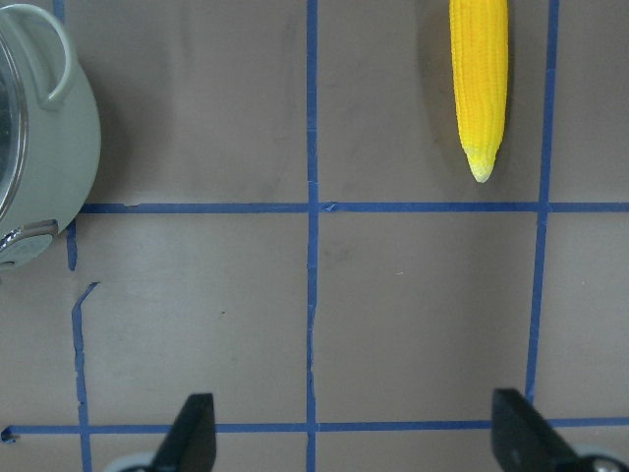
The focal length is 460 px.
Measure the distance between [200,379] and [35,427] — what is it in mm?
188

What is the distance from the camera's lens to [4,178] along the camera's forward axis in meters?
0.322

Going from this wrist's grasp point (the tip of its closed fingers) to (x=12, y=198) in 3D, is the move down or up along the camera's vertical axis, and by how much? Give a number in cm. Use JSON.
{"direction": "up", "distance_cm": 8.6}

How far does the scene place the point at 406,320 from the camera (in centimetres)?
48.2

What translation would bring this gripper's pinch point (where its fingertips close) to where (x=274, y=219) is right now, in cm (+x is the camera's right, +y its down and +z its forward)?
(-5.4, -7.6, 30.3)

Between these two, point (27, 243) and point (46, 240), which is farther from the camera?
point (46, 240)

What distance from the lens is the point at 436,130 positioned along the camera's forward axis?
0.455 metres

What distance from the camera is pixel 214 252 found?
18.39 inches

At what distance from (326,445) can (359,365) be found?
0.099 meters

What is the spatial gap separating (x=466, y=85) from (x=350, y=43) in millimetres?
117

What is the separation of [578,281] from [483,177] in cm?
16.3

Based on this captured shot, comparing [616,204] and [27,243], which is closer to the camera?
[27,243]

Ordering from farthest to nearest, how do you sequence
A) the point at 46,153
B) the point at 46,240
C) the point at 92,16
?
the point at 92,16 → the point at 46,240 → the point at 46,153

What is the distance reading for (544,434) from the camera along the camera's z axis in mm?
116

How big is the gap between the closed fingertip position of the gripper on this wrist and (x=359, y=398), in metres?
0.355

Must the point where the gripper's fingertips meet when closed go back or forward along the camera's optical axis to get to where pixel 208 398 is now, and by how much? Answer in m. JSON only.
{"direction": "back", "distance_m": 0.018}

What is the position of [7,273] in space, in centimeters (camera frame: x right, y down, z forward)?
(-31.6, 3.7, 46.5)

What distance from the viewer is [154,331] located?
0.478m

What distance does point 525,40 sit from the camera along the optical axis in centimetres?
44.4

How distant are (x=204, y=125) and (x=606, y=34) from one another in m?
0.404

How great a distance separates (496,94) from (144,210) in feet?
1.157

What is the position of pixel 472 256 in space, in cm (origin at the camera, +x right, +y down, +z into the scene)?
(16.3, 1.9, 47.4)

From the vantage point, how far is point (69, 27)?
0.432m

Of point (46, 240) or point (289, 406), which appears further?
point (289, 406)

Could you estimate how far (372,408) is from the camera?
496mm

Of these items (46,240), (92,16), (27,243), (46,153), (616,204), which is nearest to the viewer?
(46,153)

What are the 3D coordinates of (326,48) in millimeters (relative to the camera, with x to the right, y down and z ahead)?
(11, -183, 441)
